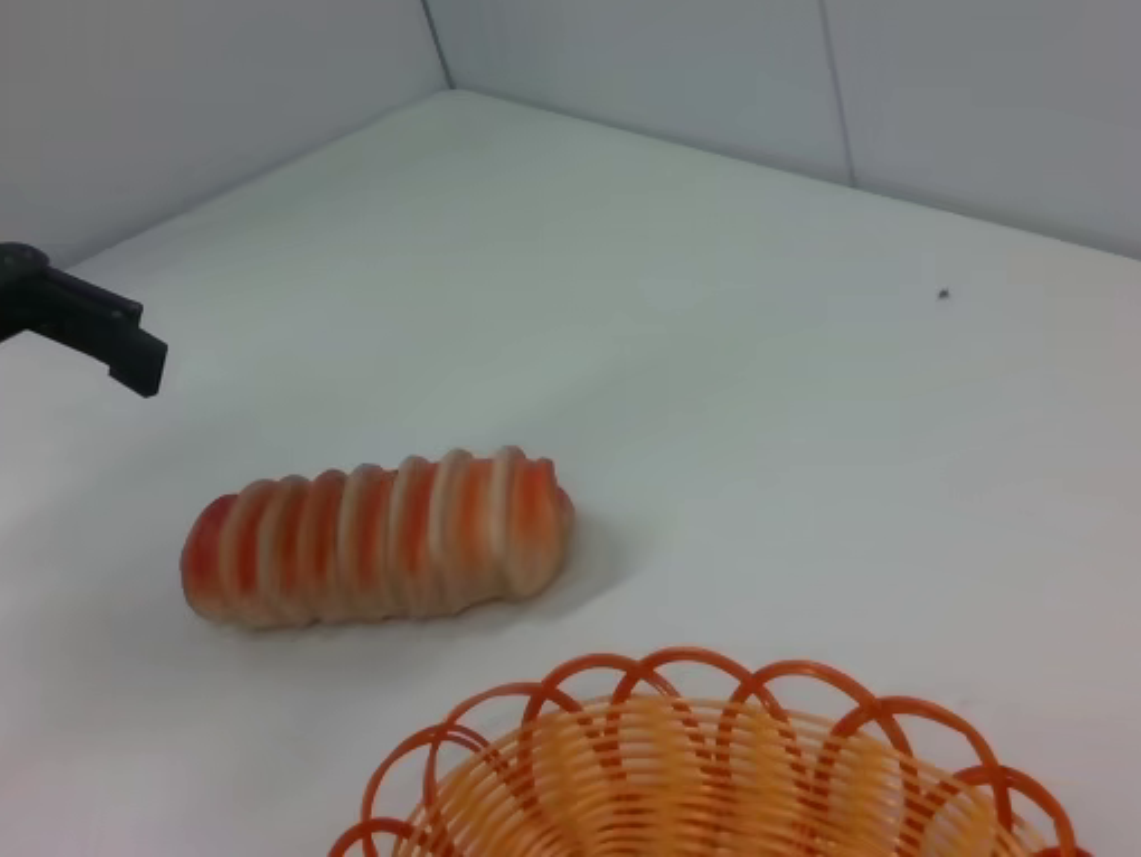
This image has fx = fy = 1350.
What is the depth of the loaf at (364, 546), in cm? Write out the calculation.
Real span ~ 14.3 cm
Opposite edges: (182, 574), (574, 514)
Span in pixels = sqrt((574 - 182)**2 + (574 - 514)**2) = 397 px
Depth = focal length * real span / span in pixels = 1350 * 14.3 / 397 = 48.6 cm
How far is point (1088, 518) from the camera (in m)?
0.419
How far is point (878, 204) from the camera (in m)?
0.637
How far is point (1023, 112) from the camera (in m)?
0.546
